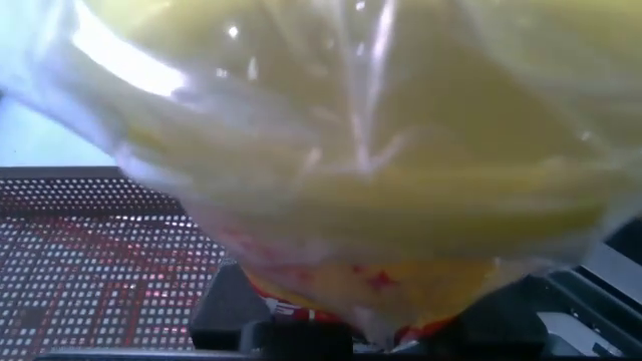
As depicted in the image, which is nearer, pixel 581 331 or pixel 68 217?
pixel 581 331

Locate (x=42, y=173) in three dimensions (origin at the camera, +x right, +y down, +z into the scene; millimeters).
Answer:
(-349, -11, 418)

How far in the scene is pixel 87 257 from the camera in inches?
17.25

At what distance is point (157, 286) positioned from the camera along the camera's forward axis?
0.425m

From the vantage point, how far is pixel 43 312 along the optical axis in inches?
16.06

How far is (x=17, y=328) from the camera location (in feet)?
1.309

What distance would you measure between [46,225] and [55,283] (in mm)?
89

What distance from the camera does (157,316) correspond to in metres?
0.409

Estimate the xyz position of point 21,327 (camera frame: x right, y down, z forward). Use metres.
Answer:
(-0.358, 0.174, 0.400)

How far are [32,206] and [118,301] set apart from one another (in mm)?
184

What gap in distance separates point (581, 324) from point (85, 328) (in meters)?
0.588

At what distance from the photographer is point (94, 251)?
1.448 ft

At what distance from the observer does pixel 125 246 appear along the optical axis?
1.462 feet

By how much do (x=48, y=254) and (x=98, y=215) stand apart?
2.96 inches

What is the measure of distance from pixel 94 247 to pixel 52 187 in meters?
0.094

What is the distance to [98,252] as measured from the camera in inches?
17.35

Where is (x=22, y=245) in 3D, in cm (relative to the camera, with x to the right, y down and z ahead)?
(-39.8, 8.4, 44.5)

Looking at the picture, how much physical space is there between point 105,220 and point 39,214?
93 millimetres

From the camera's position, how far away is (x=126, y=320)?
1.336ft
